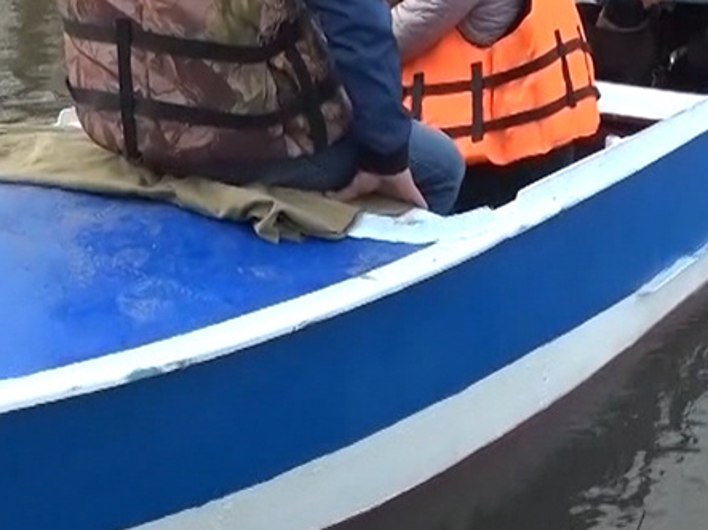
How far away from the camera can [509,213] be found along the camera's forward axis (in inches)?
141

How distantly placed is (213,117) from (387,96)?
0.38 m

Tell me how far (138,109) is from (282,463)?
0.81 meters

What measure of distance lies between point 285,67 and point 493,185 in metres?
1.23

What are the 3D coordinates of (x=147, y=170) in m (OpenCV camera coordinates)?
(-0.46, -0.21, 3.41)

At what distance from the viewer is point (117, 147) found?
3.43 meters

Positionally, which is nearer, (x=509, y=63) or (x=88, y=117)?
(x=88, y=117)

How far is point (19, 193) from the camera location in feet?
11.2

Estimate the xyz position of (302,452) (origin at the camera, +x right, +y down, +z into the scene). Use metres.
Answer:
(-0.11, 0.39, 3.26)

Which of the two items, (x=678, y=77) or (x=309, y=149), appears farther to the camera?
(x=678, y=77)

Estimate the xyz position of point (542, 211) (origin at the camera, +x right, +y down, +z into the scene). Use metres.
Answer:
(0.44, -0.13, 3.67)

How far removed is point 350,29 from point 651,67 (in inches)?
125

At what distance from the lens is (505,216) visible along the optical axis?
3.57 metres

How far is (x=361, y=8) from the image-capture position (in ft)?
10.4

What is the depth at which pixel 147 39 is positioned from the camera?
10.3 ft

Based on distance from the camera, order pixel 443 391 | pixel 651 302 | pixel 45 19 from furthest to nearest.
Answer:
pixel 45 19
pixel 651 302
pixel 443 391

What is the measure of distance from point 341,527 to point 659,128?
5.03ft

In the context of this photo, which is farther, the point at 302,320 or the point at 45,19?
the point at 45,19

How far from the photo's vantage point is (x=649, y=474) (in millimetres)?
4030

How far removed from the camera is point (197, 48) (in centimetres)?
311

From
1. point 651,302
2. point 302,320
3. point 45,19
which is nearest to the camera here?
point 302,320

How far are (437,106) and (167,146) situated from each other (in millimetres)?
1046

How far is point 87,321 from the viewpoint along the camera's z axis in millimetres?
2911
